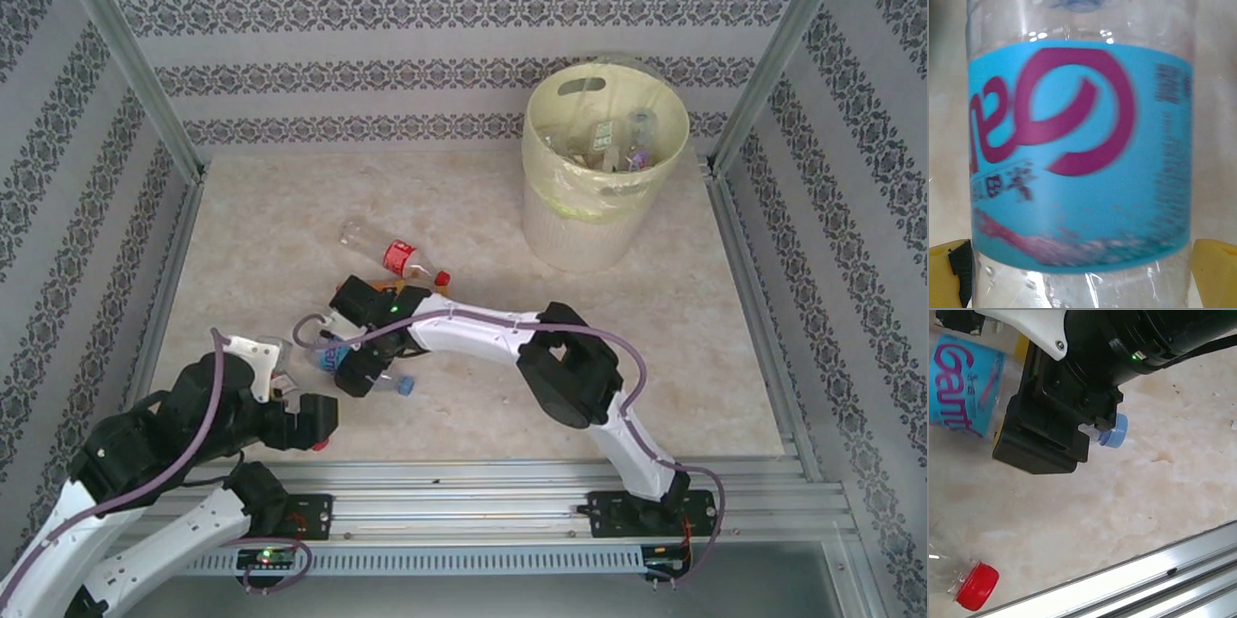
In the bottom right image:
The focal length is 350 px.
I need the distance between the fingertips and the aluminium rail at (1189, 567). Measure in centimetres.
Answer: 28.0 cm
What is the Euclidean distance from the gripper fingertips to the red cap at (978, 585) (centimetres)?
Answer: 18.0 cm
